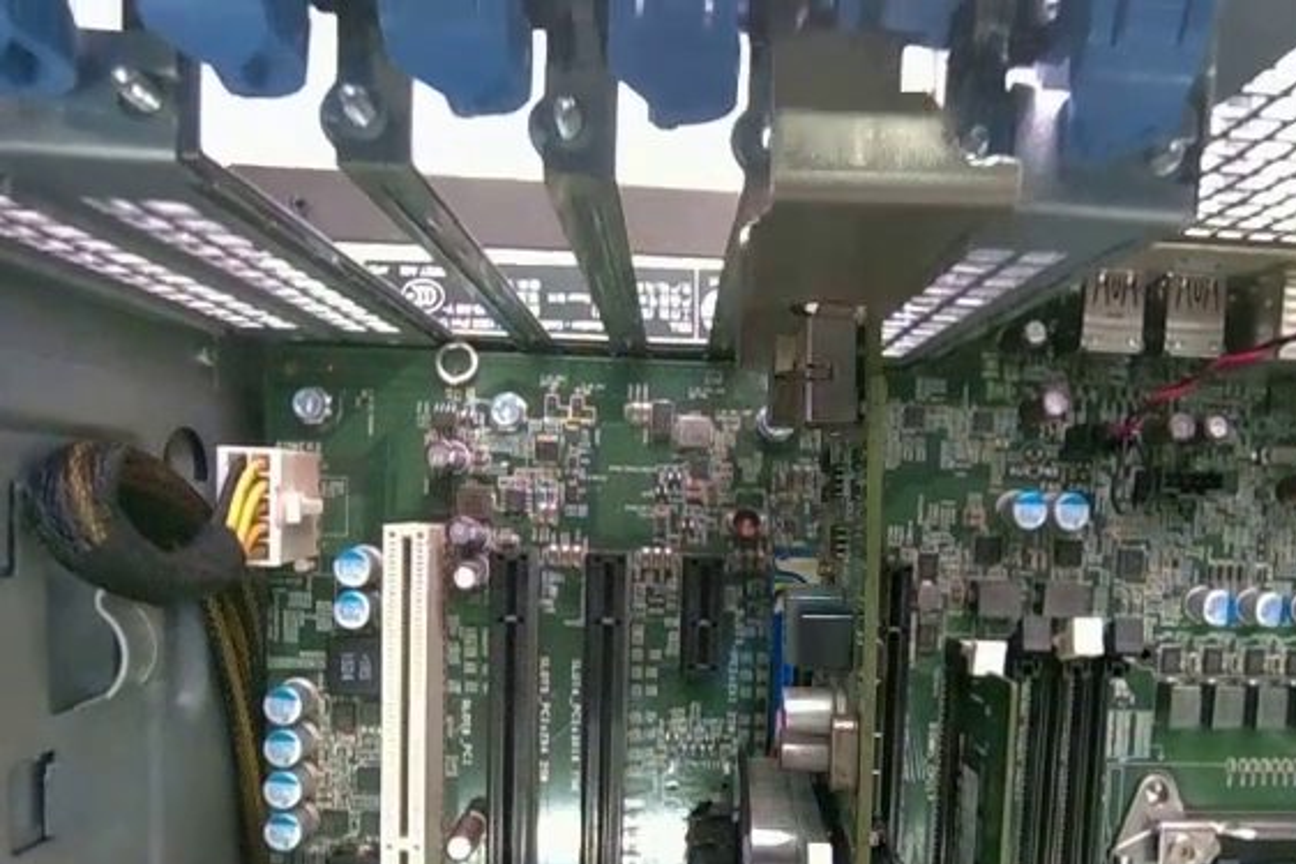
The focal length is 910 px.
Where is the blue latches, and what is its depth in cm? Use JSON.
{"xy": [669, 44], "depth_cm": 7.9}
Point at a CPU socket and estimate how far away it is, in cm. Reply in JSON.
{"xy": [1260, 853], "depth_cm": 21.4}
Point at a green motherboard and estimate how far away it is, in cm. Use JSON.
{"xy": [621, 461], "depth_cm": 20.0}
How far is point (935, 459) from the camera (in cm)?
20.4
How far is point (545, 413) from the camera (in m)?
0.198
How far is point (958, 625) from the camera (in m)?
0.207
